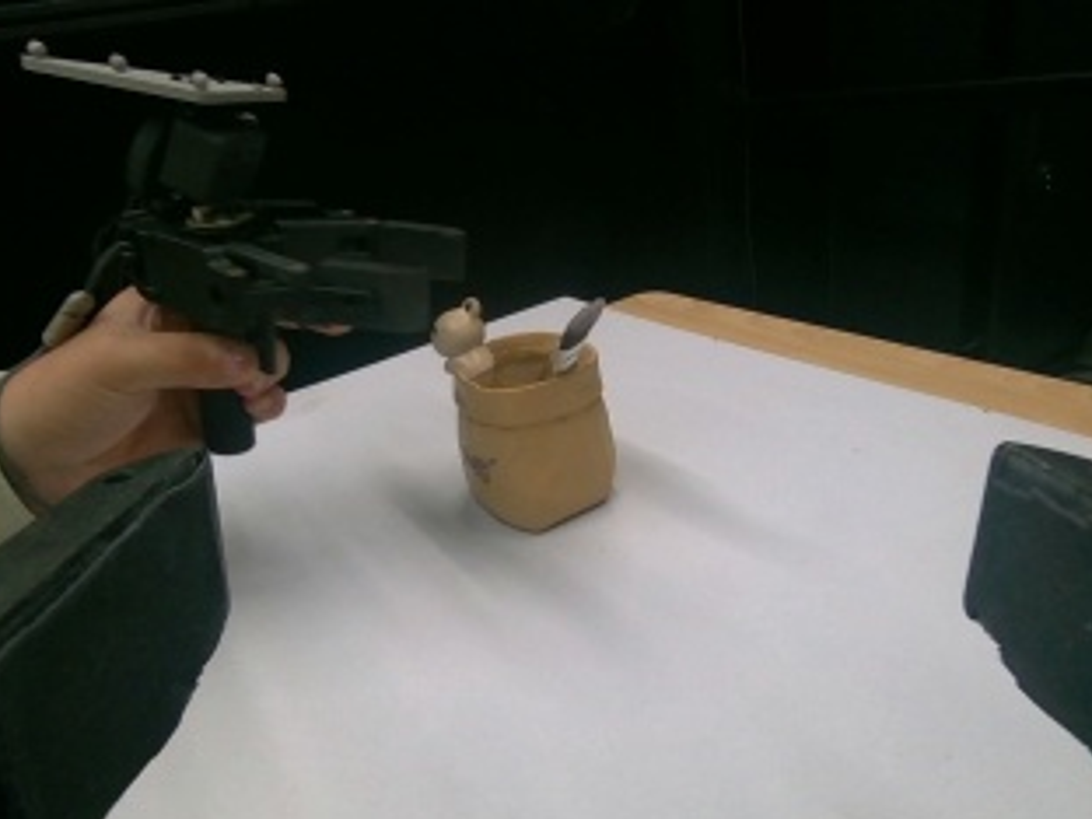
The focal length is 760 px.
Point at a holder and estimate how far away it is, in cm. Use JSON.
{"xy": [537, 435], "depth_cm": 35.0}
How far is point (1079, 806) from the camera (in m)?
0.207
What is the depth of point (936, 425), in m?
0.404
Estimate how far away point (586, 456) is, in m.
0.363
